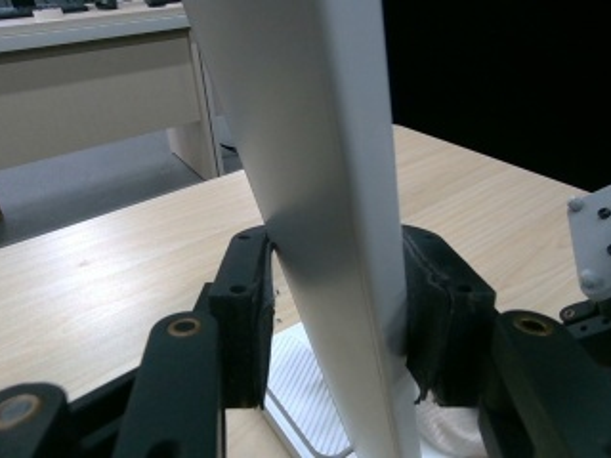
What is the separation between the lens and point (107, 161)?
7.301 ft

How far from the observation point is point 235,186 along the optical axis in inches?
20.83

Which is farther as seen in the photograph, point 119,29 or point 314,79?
point 119,29

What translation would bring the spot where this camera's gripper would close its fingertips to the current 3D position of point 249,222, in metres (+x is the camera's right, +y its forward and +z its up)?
(-0.070, 0.342, 0.015)

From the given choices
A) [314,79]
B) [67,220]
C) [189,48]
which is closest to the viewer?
[314,79]

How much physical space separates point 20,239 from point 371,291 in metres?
1.94

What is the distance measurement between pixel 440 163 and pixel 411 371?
513mm

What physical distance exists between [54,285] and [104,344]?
0.343 ft

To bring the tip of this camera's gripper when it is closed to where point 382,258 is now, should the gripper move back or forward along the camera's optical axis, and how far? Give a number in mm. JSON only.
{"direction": "back", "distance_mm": 44}

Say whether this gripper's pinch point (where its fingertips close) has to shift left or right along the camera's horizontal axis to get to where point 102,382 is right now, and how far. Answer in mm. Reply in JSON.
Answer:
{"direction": "left", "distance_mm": 151}

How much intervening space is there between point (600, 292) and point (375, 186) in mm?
116

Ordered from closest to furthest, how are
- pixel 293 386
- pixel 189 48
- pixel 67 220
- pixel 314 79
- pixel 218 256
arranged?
pixel 314 79 < pixel 293 386 < pixel 218 256 < pixel 189 48 < pixel 67 220

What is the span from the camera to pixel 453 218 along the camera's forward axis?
0.45 meters

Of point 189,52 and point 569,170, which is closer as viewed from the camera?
point 569,170

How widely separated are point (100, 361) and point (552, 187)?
50.6cm

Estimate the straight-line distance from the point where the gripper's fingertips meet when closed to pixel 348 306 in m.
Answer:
0.03

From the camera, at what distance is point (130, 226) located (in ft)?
1.50

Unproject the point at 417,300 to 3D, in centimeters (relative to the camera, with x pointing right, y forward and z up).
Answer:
(2.2, 8.3, -1.4)

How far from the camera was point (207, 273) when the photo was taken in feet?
1.26

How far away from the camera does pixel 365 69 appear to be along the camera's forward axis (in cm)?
5.3

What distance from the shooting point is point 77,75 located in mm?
1382

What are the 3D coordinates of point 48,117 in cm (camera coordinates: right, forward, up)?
(-87.8, 139.3, 38.2)

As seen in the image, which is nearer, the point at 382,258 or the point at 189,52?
the point at 382,258

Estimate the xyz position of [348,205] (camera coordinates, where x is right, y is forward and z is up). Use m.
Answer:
(0.006, 0.063, 0.004)

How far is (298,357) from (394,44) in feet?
4.47

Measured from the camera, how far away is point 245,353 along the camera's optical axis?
0.248ft

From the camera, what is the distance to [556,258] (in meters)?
0.38
